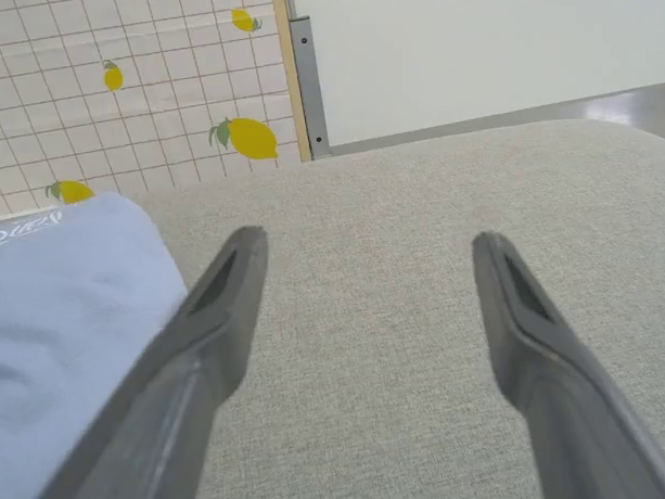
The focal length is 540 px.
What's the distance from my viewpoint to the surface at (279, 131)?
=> 39.1 inches.
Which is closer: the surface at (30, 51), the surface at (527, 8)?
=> The surface at (30, 51).
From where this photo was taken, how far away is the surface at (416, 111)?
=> 47.9 inches.
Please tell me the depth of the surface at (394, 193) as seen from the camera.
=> 16.6 inches.
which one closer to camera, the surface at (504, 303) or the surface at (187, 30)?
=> The surface at (504, 303).
